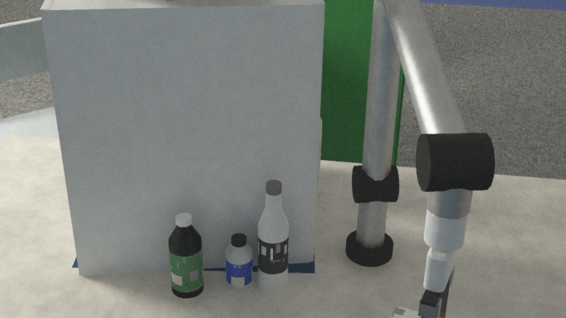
Tell me how far into the scene the bottle at pixel (273,240) sits, measured from the camera. Report lengths in meters. Number only.
Answer:
1.44
depth of the spot at pixel (98,229)
Report lengths in meters. Number only.
Answer:
1.48
Between the spot at pixel (383,8) and the spot at pixel (411,200), which is further from where the shot was taken?
Answer:
spot at pixel (411,200)
Work out how far the spot at pixel (138,298) is from the camera's viewpoint. Report lengths in meters. Number only.
Answer:
1.48
Work out how far the spot at pixel (83,243) is from the camera's viewpoint. Report lengths in meters. Number only.
Answer:
1.50
